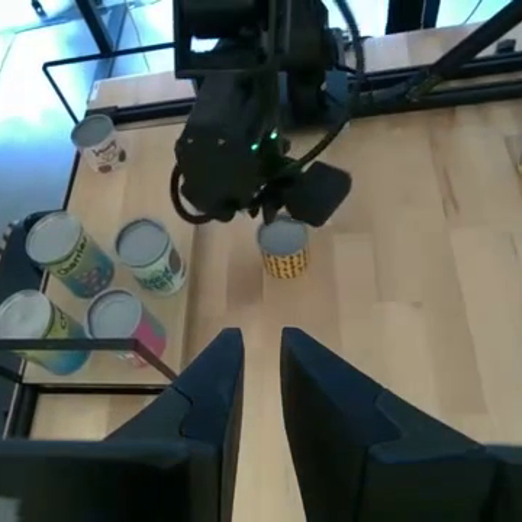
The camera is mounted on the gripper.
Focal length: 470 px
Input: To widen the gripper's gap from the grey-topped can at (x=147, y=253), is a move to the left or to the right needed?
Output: right
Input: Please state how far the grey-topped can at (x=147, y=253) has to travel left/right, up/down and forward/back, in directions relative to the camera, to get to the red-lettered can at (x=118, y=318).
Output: left by 2.5 cm; down by 6.9 cm; back by 3.3 cm
